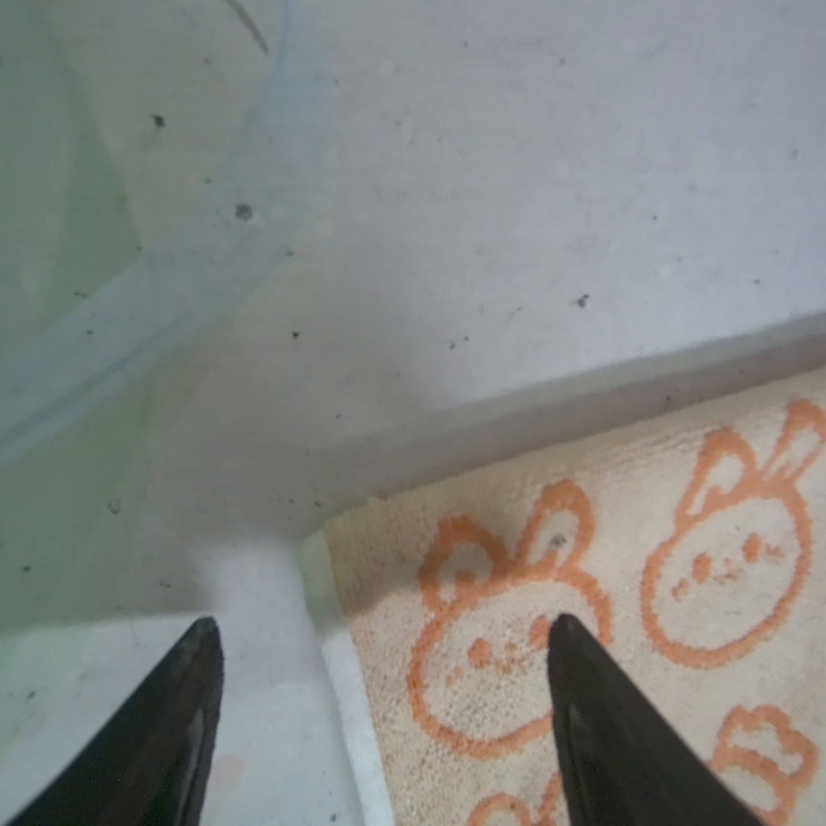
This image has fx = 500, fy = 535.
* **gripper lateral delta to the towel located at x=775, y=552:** 10 cm to the right
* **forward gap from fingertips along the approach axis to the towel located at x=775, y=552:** 3 cm
